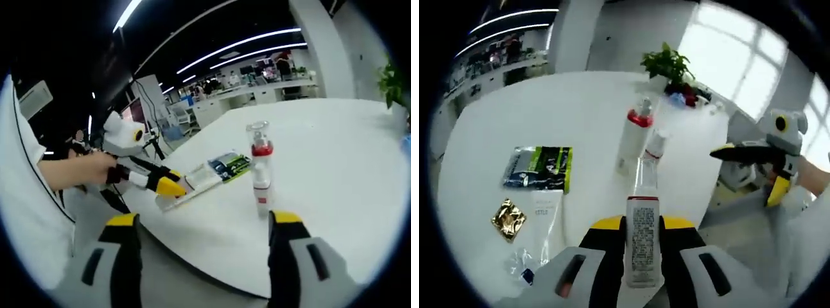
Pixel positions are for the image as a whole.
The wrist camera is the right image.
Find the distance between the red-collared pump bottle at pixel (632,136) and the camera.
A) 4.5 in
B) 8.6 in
B
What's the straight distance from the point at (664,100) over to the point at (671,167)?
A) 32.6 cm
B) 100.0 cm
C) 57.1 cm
C
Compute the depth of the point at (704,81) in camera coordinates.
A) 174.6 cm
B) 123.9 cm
A
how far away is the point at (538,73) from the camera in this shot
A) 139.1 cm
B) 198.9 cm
B
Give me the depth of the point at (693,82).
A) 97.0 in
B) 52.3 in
B
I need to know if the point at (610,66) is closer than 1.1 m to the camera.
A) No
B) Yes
A
